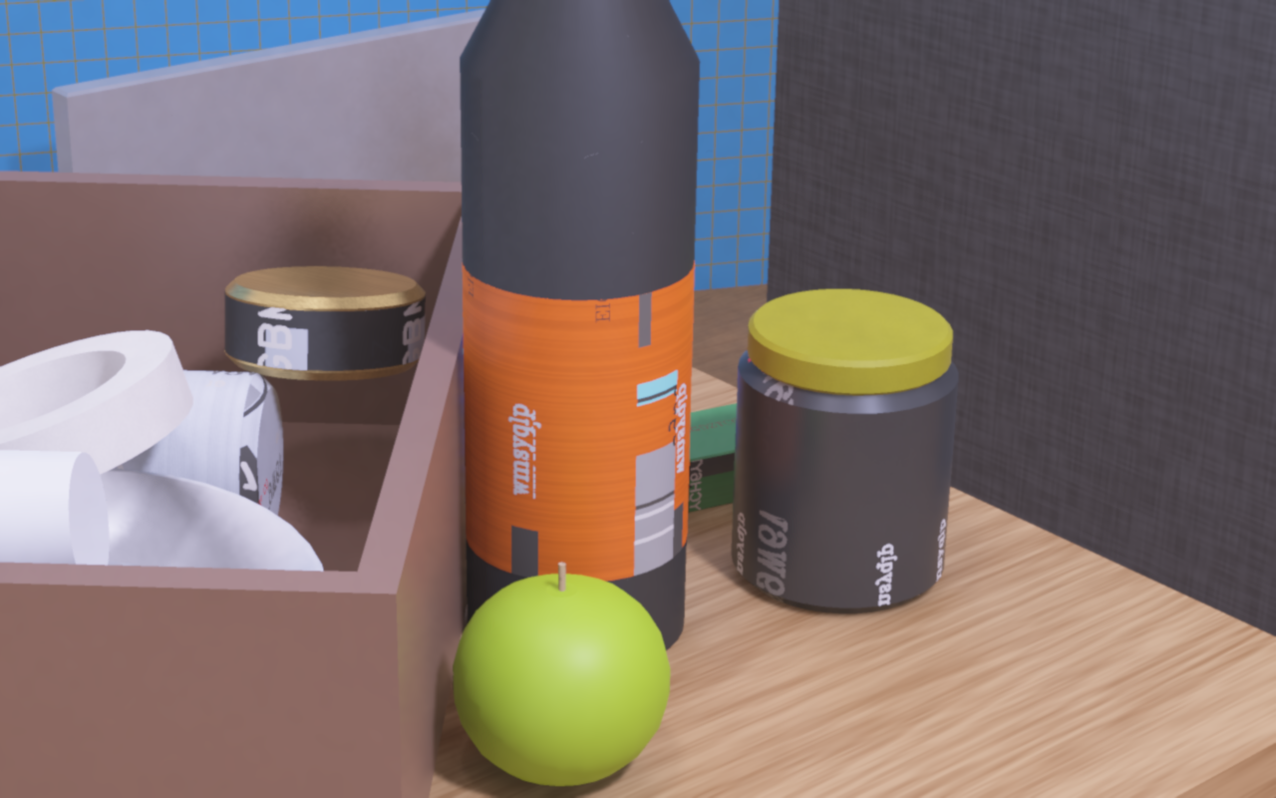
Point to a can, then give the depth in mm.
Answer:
(324, 322), 979 mm

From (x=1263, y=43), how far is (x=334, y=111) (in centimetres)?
196.9

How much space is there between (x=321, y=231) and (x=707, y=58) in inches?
97.52

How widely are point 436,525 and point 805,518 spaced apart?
6.95 inches

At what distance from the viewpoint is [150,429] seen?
0.883 m

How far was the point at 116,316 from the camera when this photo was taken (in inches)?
43.76

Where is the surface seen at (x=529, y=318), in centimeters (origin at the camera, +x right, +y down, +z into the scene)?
(-3.9, -2.9, 86.8)

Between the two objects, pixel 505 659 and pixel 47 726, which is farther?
pixel 505 659

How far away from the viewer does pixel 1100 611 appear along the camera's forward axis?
0.977 meters

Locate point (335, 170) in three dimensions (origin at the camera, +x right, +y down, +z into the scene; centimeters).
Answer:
(-39.9, -30.2, 313.9)

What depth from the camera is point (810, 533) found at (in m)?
0.954

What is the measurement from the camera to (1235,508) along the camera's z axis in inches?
54.53

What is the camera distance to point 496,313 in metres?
0.875

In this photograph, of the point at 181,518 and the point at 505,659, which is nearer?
the point at 505,659

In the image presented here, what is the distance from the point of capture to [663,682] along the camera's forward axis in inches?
32.91

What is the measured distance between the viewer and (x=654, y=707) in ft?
2.726

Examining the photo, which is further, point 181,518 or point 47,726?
point 181,518

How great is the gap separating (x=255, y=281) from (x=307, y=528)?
0.357 ft
